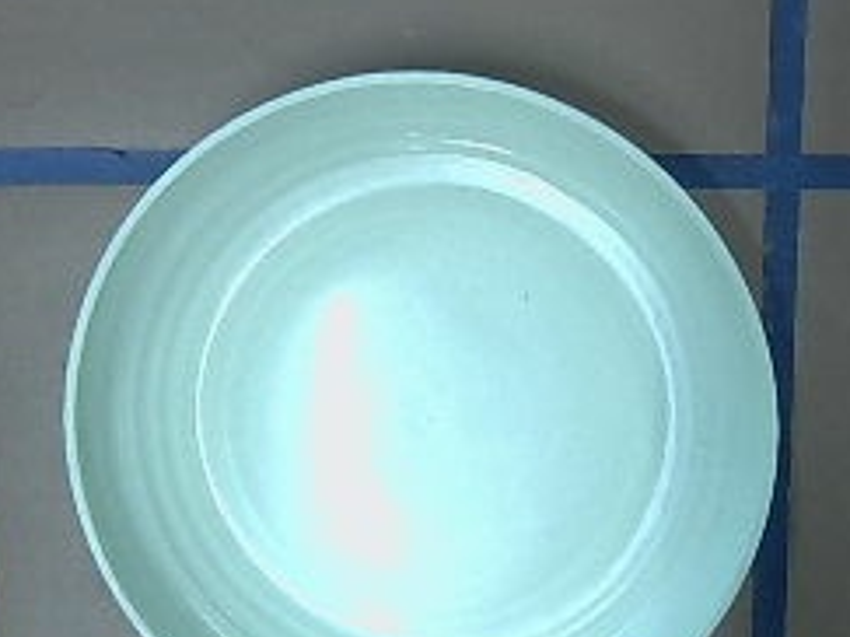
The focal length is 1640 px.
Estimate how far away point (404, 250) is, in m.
0.461
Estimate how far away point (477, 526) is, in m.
0.474
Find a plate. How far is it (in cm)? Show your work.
Location: (421, 369)
Edge pixels: (64, 423), (774, 423)
Size in the image = 774 - 64 = 710 px
True size: about 19.6 cm
Depth = focal length * true size / size in the image = 1640 * 19.6 / 710 = 45.3 cm
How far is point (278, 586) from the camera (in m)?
0.475
